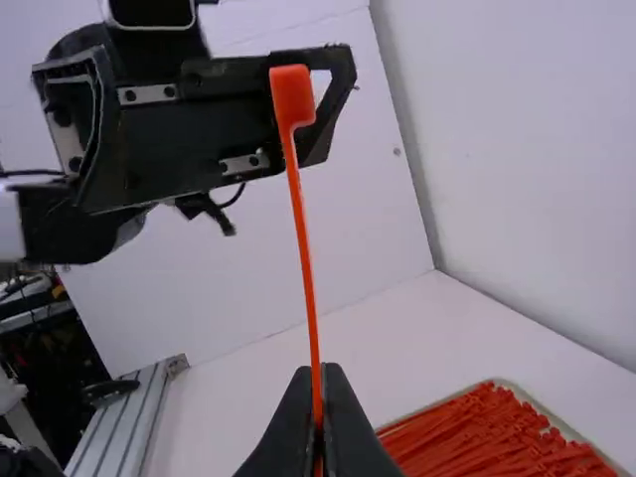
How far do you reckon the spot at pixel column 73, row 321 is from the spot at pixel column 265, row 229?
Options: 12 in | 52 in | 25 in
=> 52 in
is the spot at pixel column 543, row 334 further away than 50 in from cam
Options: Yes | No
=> No
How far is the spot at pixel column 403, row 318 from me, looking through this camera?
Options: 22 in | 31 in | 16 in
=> 31 in
